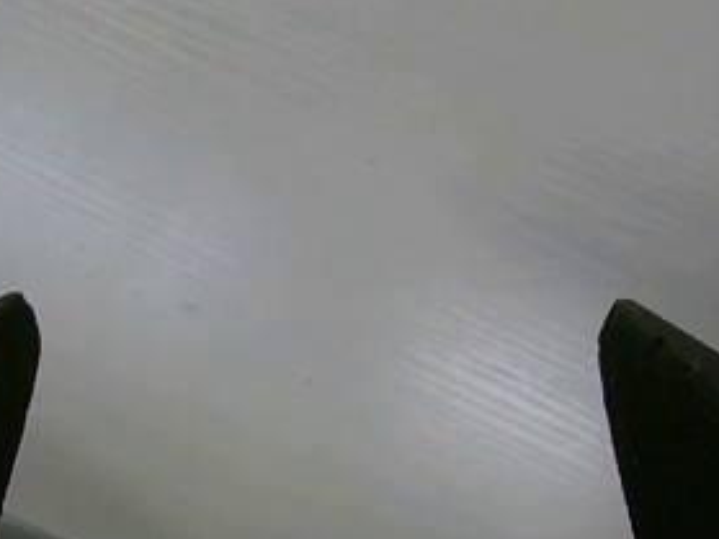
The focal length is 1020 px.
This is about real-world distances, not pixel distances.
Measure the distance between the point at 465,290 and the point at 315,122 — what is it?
79mm

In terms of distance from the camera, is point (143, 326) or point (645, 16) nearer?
point (645, 16)

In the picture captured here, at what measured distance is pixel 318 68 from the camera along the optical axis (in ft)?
1.113

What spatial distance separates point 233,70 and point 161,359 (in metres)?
0.114

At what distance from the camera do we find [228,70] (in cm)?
34.4

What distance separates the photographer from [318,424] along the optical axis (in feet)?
1.262

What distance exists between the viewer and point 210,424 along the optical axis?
392 mm

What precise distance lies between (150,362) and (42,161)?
85 millimetres

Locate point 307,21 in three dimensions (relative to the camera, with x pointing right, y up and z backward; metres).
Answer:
(-0.017, 0.083, -0.334)

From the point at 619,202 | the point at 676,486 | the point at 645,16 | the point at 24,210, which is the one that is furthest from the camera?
the point at 24,210

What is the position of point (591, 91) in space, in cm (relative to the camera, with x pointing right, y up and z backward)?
(7.6, 5.9, -32.9)

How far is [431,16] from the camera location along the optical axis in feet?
1.077

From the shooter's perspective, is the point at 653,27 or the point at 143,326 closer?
the point at 653,27

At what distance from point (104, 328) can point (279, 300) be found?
7.0 centimetres

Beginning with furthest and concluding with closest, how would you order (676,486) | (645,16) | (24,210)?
(24,210), (645,16), (676,486)

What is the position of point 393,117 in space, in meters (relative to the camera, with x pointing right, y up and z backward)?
(0.011, 0.052, -0.341)

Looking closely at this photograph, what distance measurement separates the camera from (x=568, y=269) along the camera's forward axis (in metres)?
0.350

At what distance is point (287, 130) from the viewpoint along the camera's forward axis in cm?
34.8

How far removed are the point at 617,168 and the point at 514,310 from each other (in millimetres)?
61

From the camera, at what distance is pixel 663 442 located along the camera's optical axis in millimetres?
119

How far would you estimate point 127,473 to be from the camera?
15.95 inches

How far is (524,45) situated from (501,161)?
0.130 feet

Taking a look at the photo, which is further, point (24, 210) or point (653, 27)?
point (24, 210)
